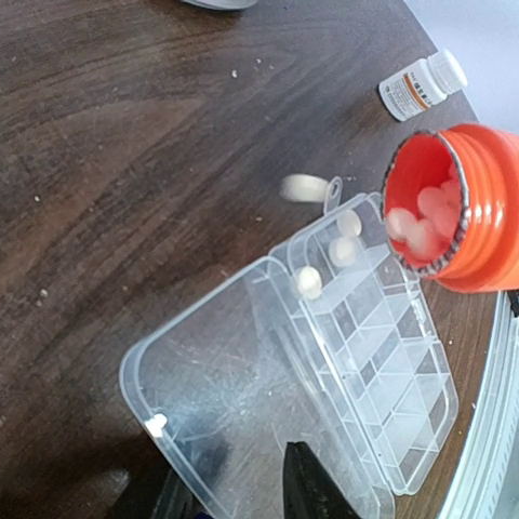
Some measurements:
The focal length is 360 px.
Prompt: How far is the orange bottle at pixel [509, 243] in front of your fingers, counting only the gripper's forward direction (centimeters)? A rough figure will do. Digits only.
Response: 1

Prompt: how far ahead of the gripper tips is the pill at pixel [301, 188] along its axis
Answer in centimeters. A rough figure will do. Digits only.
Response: 9

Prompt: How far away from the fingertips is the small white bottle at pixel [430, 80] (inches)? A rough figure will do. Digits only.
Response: 9

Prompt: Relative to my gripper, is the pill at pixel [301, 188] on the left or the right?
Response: right

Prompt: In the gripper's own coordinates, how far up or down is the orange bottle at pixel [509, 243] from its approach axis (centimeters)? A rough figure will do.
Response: up by 6

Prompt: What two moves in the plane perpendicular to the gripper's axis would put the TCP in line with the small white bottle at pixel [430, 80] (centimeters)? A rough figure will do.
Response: right by 12, then up by 12

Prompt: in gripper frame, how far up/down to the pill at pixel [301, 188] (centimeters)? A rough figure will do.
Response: up by 6

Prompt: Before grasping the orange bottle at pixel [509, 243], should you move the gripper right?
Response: yes

